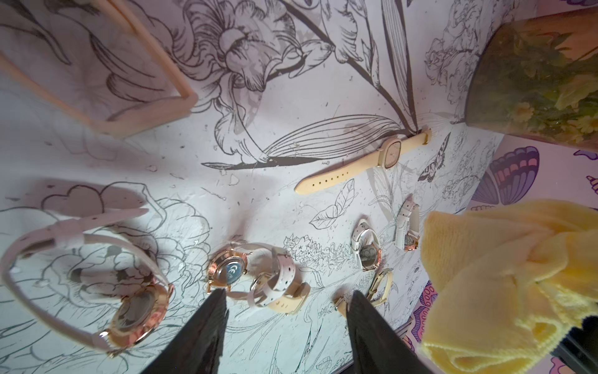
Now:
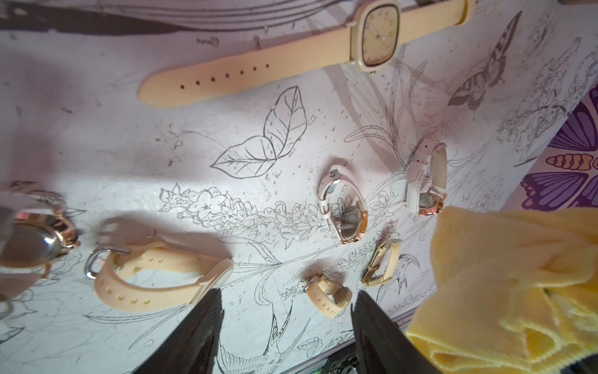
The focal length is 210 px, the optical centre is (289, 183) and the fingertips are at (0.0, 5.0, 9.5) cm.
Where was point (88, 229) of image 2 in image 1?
[249, 262]
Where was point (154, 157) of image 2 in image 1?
[289, 219]
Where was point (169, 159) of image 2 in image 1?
[294, 220]
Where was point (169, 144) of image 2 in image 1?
[297, 212]
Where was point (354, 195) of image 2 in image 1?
[369, 237]
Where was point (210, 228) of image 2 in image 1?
[297, 261]
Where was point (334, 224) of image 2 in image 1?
[359, 257]
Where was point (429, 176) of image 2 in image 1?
[409, 224]
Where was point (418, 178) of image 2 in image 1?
[404, 226]
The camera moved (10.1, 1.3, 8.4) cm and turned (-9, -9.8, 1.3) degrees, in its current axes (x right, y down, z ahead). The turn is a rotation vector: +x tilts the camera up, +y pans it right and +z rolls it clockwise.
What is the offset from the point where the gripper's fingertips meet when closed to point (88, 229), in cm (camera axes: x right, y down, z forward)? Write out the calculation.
Same point in image 1: (249, 262)
Lens distortion: small
Corrected for the turn = (249, 262) rotated by (9, 9.8, -1.3) degrees = (288, 226)
Disparity in x = 288 - 88 = 200 px
Pixels from centre = 288 - 289 = -1 px
Depth = (focal length × move right - pixels from centre × move ahead) / disparity = (210 × 10.1 - (-1) × 8.4) / 200 = (2121 - (-8.4)) / 200 = 2129.4 / 200 = 10.6 cm
Right of the camera = (x - centre x) × depth / focal length = (88 - 289) × 10.6 / 210 = -10.1 cm
Down from the camera = (y - centre y) × depth / focal length = (229 - 183) × 10.6 / 210 = 2.3 cm
From the fingertips = (right, down, depth) - fingertips = (-10.1, 2.3, 10.6) - (0.0, 5.0, 9.5) = (-10.1, -2.7, 1.1) cm
Is that point where the fingertips would close? no
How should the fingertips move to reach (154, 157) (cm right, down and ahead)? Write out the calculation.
Same point in image 1: (289, 219)
Lens distortion: small
Corrected for the turn = (289, 219) rotated by (9, 9.8, -1.3) degrees = (326, 185)
Disparity in x = 326 - 154 = 172 px
Pixels from centre = 326 - 289 = 37 px
Depth = (focal length × move right - pixels from centre × move ahead) / disparity = (210 × 10.1 - 37 × 8.4) / 172 = (2121 - 310.8) / 172 = 1810.2 / 172 = 10.5 cm
Right of the camera = (x - centre x) × depth / focal length = (154 - 289) × 10.5 / 210 = -6.8 cm
Down from the camera = (y - centre y) × depth / focal length = (157 - 183) × 10.5 / 210 = -1.3 cm
From the fingertips = (right, down, depth) - fingertips = (-6.8, -1.3, 10.5) - (0.0, 5.0, 9.5) = (-6.8, -6.3, 1.0) cm
Is that point where the fingertips would close? no
